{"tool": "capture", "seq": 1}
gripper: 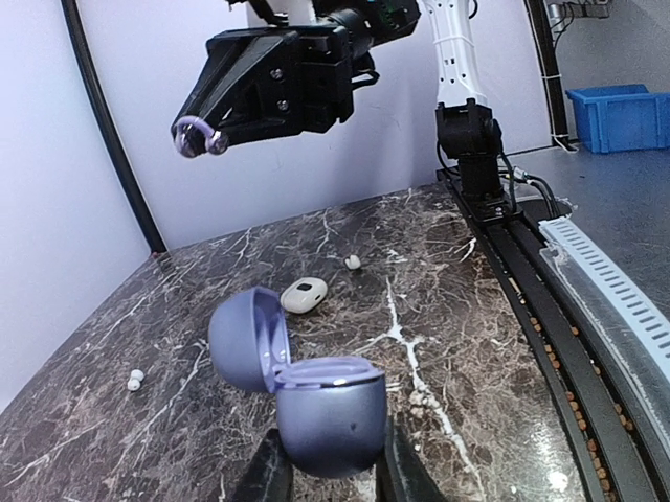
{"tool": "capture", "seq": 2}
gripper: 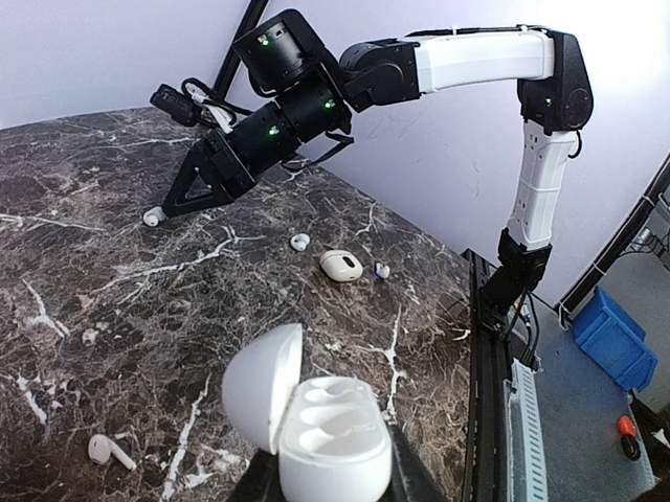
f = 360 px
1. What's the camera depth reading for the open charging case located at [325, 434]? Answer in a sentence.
It's roughly 66 mm from the lens.
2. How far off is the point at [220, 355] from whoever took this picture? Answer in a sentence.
I'd say 275 mm.
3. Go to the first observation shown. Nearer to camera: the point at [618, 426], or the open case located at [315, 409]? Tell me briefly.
Going with the open case located at [315, 409].
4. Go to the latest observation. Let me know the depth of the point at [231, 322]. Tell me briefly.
About 309 mm.
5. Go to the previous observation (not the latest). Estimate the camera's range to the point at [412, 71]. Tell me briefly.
Somewhere near 646 mm.
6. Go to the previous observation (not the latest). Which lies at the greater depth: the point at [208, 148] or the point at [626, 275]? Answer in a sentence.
The point at [626, 275] is further away.
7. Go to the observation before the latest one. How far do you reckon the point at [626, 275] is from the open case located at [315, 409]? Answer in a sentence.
It's about 349 mm.
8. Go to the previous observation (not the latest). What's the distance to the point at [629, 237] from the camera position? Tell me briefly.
Around 305 mm.
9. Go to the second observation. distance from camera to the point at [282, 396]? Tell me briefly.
72 mm.
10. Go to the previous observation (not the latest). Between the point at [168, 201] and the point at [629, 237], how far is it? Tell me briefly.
933 mm or so.
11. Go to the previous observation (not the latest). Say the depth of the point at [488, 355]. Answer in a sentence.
It's about 258 mm away.
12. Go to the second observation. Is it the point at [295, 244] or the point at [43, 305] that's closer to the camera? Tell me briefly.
The point at [43, 305], by the look of it.
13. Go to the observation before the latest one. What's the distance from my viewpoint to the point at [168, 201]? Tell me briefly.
Somewhere near 852 mm.
